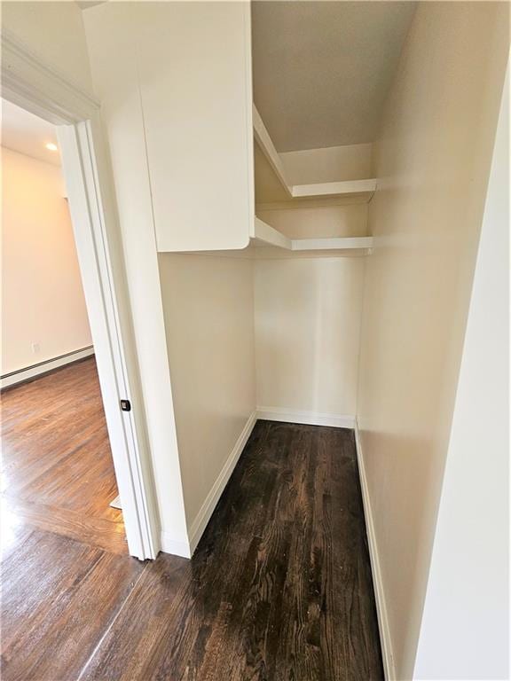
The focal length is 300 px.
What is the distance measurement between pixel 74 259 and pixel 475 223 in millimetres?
5513

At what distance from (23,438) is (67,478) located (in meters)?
0.92

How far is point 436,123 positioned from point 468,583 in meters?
1.18

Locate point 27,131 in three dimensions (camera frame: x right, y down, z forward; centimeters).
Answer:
(-244, -223, 321)

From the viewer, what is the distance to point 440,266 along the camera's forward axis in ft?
2.58

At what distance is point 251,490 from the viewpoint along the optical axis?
2061 mm

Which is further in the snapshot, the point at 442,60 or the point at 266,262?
the point at 266,262

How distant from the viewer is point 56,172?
14.4 feet

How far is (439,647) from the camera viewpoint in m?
0.77

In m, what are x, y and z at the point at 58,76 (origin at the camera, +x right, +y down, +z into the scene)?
(-0.64, -0.85, 0.97)

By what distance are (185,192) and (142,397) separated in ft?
3.03

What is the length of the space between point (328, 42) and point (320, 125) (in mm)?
653

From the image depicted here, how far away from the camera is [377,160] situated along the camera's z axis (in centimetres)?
192

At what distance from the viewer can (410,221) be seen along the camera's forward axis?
1077 mm

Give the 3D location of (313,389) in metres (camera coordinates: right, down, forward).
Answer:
(0.54, 0.46, 2.79)

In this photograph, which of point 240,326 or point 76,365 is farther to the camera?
point 76,365

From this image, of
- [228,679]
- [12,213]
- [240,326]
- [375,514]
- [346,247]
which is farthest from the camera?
[12,213]

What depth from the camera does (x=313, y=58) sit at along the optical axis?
4.35 ft

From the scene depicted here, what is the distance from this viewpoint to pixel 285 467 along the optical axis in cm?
228

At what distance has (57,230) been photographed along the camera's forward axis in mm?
4492

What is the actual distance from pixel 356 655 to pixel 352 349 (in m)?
1.89

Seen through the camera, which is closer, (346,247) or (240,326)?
(346,247)

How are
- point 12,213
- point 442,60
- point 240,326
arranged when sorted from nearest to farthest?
point 442,60
point 240,326
point 12,213
